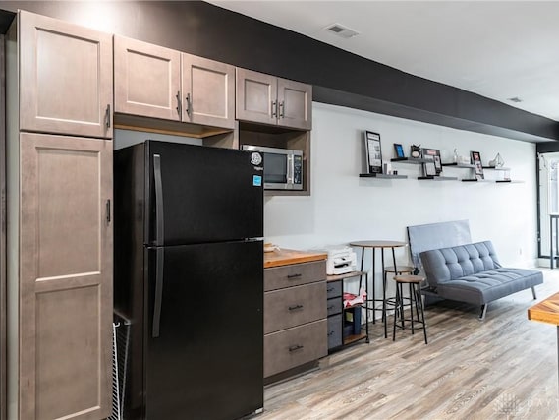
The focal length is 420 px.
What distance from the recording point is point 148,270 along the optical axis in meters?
2.20

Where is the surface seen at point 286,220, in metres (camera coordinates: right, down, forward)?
(0.07, 0.10, 3.96)

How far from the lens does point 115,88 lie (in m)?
2.36

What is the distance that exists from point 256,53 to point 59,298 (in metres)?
2.07

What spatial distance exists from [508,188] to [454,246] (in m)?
2.39

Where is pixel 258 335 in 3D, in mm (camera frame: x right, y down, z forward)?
(-128, 784, 2644)

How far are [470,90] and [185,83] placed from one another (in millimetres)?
3813

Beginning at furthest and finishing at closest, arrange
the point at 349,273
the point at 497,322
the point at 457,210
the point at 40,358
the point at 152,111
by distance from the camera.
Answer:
the point at 457,210 > the point at 497,322 > the point at 349,273 > the point at 152,111 > the point at 40,358

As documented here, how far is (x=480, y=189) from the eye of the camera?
21.4ft

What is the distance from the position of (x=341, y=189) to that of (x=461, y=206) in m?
2.58

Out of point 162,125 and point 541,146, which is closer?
point 162,125

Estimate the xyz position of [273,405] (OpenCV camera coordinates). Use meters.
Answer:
(-0.04, 1.28, 2.77)

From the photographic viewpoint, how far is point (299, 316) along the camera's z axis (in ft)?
10.3

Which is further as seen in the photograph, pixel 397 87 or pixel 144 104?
pixel 397 87

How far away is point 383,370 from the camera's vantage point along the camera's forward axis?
11.0 ft

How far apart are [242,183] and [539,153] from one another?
738 centimetres

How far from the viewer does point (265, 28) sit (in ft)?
10.3

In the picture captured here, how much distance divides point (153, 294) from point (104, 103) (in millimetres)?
1057

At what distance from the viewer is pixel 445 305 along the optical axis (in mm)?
5384

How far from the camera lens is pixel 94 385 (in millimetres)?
2294

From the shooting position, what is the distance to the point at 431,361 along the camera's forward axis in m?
3.50

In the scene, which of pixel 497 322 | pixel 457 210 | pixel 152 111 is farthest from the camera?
pixel 457 210

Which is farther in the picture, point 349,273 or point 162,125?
point 349,273
